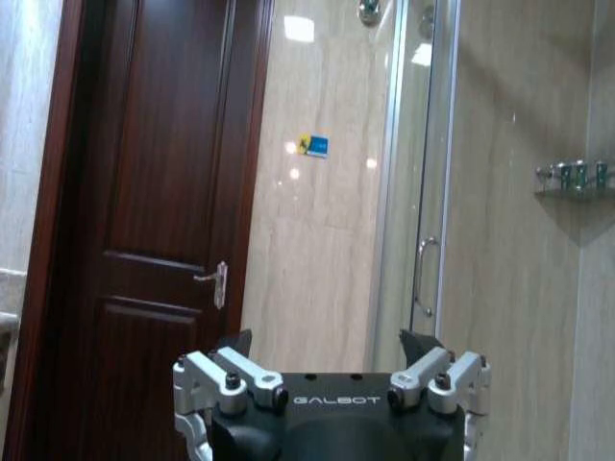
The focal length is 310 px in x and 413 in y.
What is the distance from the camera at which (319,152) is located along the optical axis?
1.284m

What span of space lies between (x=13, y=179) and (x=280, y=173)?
3.483 ft

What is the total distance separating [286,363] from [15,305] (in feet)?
3.443

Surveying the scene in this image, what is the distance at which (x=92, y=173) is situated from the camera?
4.324 ft

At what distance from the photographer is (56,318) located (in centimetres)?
122.9

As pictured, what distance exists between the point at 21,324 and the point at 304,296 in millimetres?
1072

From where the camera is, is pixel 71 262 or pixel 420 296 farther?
pixel 71 262

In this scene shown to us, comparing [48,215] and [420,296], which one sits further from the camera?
[48,215]

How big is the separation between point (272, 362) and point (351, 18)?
1.122 m

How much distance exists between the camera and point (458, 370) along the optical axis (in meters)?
0.152

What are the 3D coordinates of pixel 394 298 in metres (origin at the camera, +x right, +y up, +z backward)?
(0.335, -0.185, -1.241)

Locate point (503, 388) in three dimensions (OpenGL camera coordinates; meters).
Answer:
(0.788, -0.467, -1.262)

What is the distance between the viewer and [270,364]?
121.3cm

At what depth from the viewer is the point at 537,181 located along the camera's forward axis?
132.2cm

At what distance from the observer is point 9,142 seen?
124.2 cm

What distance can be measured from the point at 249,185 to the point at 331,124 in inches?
15.29

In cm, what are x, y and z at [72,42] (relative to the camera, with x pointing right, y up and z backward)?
(-94.7, 57.8, -122.6)

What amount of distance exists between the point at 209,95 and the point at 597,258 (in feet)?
5.551

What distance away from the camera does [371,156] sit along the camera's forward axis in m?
1.295

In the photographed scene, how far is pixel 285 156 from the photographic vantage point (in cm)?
127.6

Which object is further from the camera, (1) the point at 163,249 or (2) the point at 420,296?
(1) the point at 163,249
